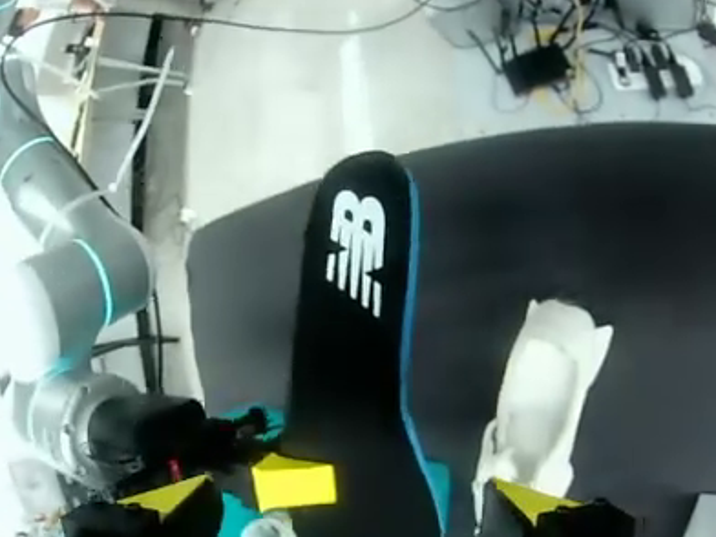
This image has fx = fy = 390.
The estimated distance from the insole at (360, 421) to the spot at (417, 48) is 1484mm.
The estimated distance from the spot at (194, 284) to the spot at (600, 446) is 810mm.
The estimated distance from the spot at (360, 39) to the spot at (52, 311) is 1622mm.
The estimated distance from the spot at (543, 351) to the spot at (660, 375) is 151mm.
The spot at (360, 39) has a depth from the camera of 1466mm.
